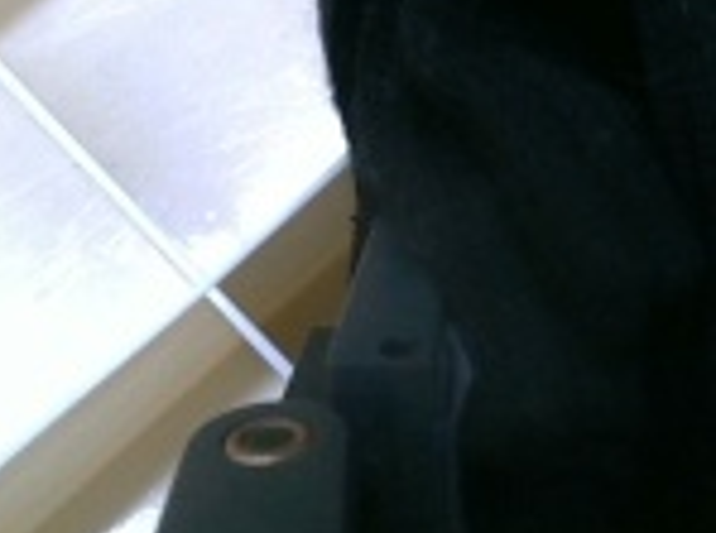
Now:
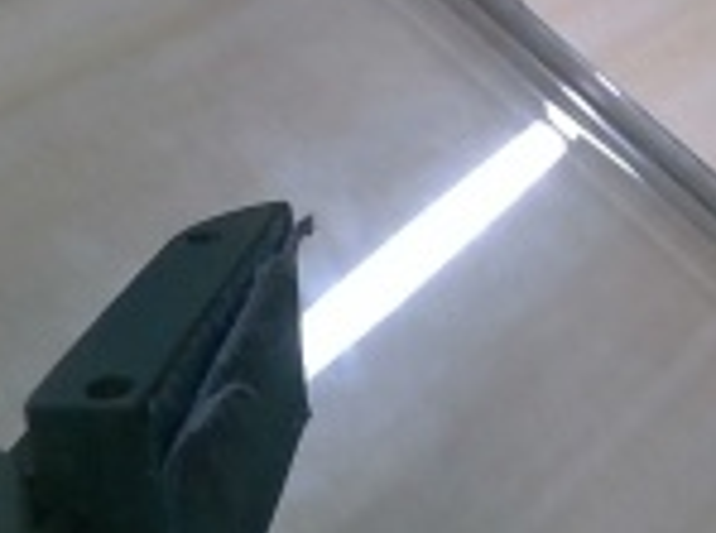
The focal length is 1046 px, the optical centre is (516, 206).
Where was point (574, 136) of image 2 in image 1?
out of view
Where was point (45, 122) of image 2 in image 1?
out of view
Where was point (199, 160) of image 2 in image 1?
out of view
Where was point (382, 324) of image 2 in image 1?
out of view
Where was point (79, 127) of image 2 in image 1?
out of view
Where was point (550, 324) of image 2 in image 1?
out of view
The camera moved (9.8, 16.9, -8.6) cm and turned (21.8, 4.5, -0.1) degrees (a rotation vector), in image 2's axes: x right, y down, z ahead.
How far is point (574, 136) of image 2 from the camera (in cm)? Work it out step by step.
Match in image 1: out of view, so can't triangulate
Depth ≈ 20.4 cm
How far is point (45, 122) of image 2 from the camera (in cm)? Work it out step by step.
Match in image 1: out of view, so can't triangulate
Depth ≈ 17.5 cm
